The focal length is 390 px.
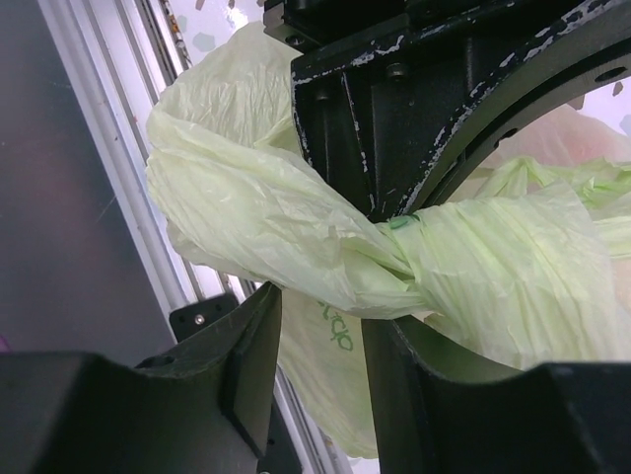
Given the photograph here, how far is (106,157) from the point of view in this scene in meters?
0.362

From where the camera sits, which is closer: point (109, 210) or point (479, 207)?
point (479, 207)

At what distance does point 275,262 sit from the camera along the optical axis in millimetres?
115

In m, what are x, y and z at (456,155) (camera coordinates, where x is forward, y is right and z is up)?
(0.118, 0.041, 0.027)

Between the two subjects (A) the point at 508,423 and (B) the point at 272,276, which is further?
(B) the point at 272,276

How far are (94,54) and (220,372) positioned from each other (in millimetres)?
390

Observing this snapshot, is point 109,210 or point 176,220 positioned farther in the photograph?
point 109,210

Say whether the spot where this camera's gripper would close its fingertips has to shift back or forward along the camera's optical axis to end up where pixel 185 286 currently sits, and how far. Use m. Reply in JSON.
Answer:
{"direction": "forward", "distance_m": 0.220}

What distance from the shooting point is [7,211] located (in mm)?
391

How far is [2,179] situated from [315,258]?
428 mm

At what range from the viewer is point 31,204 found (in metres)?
0.384

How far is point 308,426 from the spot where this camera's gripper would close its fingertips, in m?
0.281

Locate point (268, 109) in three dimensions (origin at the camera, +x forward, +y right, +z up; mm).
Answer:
(156, -22, 54)

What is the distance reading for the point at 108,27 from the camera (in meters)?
0.342

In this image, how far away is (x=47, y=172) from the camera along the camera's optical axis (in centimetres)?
37.5

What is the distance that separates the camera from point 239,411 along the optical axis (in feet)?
0.263

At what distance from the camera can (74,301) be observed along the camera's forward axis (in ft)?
1.290

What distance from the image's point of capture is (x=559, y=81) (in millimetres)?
108

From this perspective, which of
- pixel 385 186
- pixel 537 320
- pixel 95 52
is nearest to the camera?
pixel 537 320

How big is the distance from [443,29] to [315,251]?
68 millimetres

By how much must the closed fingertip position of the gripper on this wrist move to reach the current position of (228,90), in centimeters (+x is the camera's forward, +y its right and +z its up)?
(0.8, -3.7, 8.0)

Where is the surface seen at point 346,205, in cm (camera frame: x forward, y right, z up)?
(11.9, 0.7, 1.1)

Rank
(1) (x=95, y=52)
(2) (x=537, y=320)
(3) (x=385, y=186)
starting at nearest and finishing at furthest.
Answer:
(2) (x=537, y=320) → (3) (x=385, y=186) → (1) (x=95, y=52)

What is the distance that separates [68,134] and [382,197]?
0.363 meters

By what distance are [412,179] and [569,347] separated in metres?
0.064

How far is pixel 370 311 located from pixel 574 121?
268 mm

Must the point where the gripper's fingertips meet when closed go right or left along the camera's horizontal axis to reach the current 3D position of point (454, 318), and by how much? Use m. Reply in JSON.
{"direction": "right", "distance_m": 0.038}
